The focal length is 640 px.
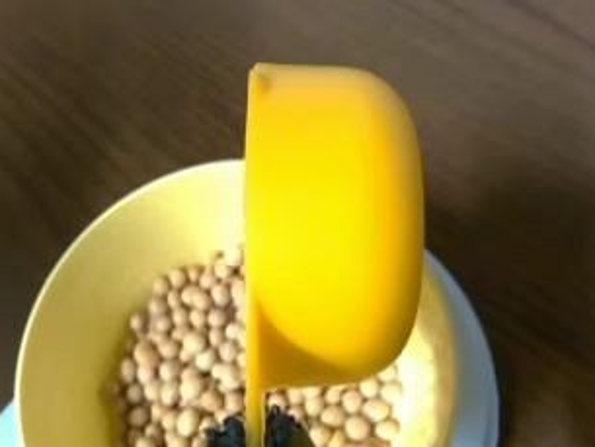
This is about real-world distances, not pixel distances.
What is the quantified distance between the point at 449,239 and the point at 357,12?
12.6 centimetres

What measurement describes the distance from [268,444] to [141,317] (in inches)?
5.19

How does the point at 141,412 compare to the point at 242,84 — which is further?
the point at 242,84

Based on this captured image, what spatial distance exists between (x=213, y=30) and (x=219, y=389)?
20.3cm

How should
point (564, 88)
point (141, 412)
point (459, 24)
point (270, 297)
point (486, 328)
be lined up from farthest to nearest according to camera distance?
point (459, 24) → point (564, 88) → point (486, 328) → point (141, 412) → point (270, 297)

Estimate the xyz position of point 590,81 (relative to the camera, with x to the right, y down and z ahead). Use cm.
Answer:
(12.2, -6.0, 28.1)

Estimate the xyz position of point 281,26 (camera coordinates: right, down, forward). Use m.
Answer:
(-0.009, -0.098, 0.320)

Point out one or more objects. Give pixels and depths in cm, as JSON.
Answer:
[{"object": "yellow scoop", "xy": [334, 221], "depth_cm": 9.5}]

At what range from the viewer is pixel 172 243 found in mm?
202

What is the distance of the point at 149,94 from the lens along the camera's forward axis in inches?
12.43

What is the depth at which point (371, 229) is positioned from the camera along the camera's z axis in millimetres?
96

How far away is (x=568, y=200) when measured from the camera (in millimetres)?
259

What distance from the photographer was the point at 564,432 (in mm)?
223

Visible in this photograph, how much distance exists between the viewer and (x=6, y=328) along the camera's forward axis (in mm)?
272

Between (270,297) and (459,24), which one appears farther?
(459,24)

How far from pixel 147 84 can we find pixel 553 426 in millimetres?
236

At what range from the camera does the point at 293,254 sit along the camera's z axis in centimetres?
9.3

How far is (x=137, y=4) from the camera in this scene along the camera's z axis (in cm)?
34.4
